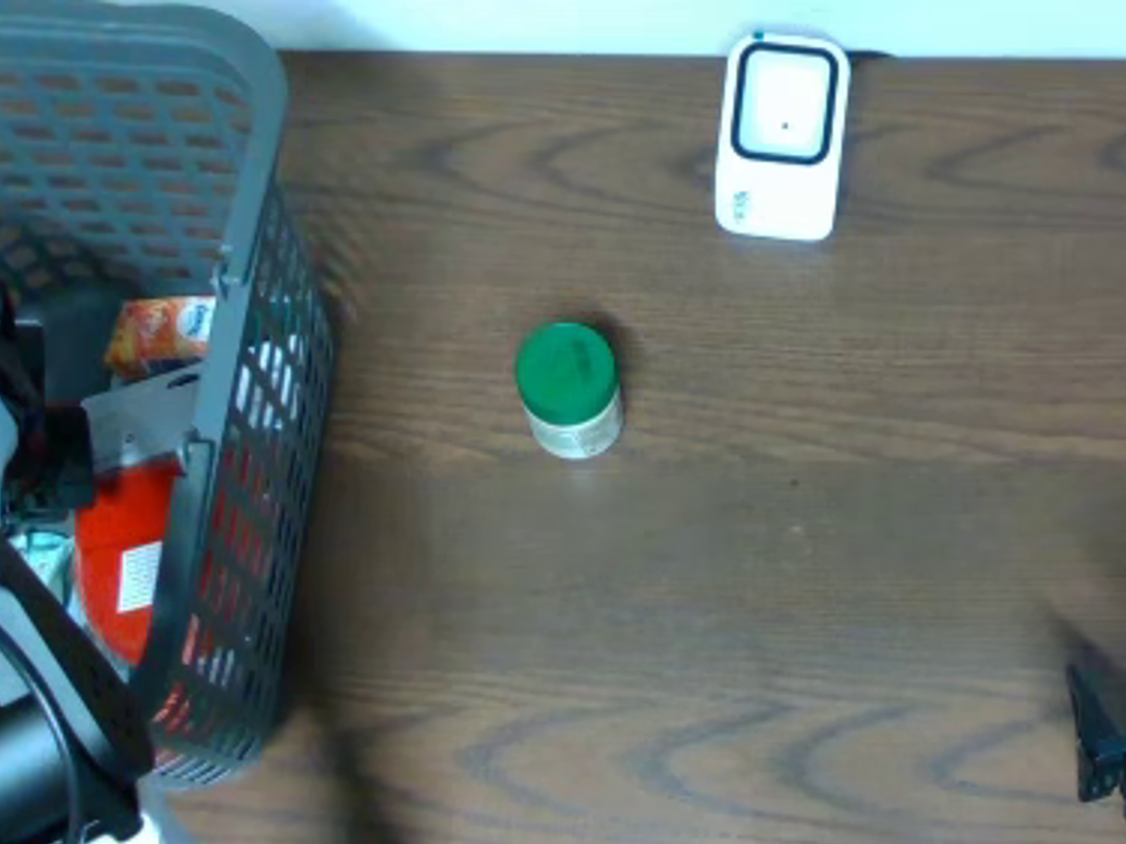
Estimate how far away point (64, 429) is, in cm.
84.9
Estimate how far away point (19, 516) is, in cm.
83.9
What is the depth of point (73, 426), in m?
0.851
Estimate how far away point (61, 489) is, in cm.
84.1
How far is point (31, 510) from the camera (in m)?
0.836
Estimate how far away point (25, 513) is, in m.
0.839
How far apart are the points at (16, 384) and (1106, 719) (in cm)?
60.2
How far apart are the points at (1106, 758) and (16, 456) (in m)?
0.623
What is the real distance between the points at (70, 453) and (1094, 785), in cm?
64.9
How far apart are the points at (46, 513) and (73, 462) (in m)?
0.038
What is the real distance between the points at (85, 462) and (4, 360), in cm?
16.9
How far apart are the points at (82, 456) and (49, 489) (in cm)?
2.8
